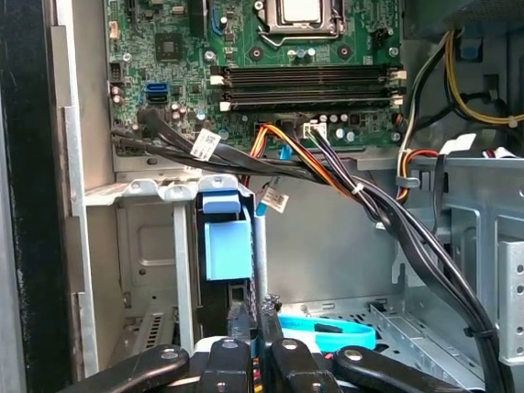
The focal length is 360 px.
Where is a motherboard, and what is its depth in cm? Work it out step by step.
Location: (228, 41)
Edges: (108, 51), (398, 51)
Size in the image = 398 − 108 = 290 px
True size ≈ 24.3 cm
Depth = focal length × true size ÷ size in the image = 360 × 24.3 ÷ 290 = 30.2 cm
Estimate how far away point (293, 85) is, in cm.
29.7
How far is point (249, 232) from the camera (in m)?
0.165
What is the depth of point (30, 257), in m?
0.140
